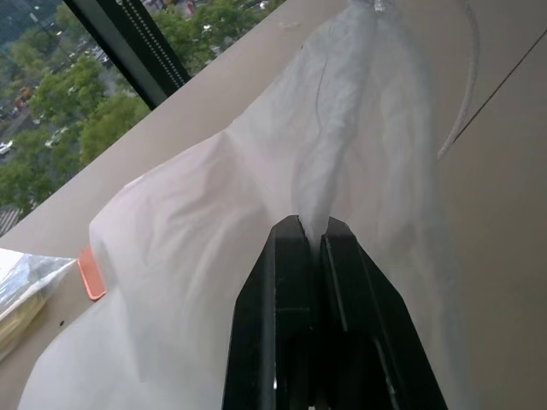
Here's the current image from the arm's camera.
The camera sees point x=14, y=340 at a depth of 317 millimeters.
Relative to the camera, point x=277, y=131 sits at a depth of 157 millimeters.
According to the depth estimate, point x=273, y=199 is 150 millimeters from the camera.
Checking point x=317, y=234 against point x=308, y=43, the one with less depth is point x=317, y=234.
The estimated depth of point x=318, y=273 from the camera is 72 millimeters.
